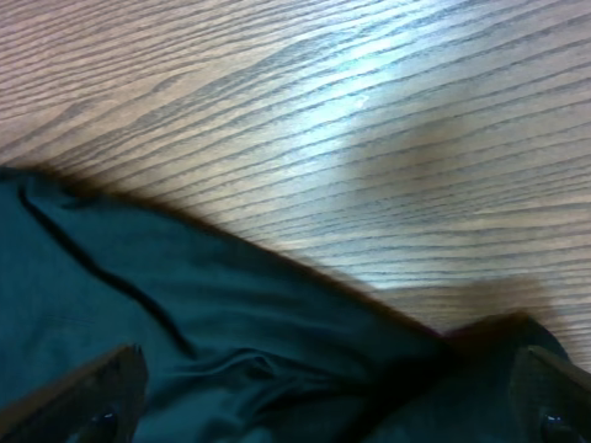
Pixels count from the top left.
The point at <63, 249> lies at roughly 0.312 m from the camera.
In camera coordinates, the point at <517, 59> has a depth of 0.205 m.
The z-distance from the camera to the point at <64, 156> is 0.298 m.
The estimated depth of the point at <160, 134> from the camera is 0.274 m.
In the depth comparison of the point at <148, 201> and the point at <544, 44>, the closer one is the point at <544, 44>.
